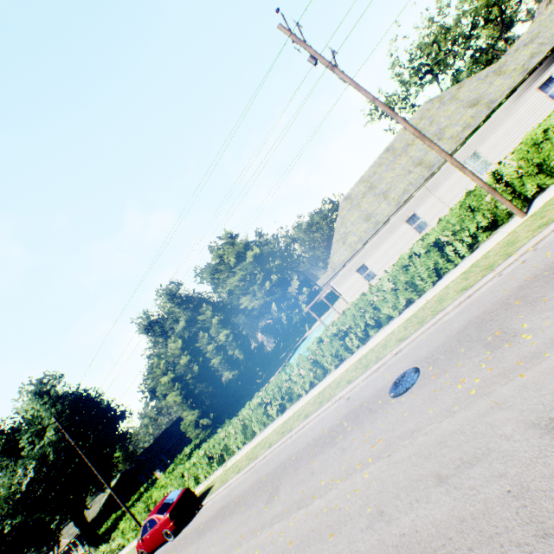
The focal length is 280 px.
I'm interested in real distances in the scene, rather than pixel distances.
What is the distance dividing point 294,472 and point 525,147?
1391 cm

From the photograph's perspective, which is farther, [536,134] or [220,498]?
[220,498]

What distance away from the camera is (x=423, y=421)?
5.75 meters

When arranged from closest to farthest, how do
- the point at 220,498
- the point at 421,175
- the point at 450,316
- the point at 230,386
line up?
the point at 450,316 < the point at 220,498 < the point at 421,175 < the point at 230,386

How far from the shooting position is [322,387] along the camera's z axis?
13.5 metres

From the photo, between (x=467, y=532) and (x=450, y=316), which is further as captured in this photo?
(x=450, y=316)

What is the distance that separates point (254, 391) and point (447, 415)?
1540 inches

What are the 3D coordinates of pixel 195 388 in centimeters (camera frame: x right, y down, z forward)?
(-1023, 1390, 3462)

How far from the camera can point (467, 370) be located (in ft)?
19.4

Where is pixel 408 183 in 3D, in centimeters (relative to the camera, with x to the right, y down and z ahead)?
(949, -673, 2005)

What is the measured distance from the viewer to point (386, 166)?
75.2 feet

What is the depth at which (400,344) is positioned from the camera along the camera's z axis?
384 inches

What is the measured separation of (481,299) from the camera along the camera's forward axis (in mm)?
7785

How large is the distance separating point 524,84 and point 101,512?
3104 inches

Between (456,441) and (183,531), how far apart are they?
15674 mm

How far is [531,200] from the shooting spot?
10.6 m

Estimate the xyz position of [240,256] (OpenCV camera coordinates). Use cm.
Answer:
(-707, -391, 5322)

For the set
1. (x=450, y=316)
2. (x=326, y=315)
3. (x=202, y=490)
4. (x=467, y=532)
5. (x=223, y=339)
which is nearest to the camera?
(x=467, y=532)

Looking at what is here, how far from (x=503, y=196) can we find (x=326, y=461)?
1050 centimetres

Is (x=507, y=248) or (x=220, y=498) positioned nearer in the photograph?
(x=507, y=248)

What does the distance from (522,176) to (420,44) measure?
3231 centimetres

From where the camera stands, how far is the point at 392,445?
19.6 ft

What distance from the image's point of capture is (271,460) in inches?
458
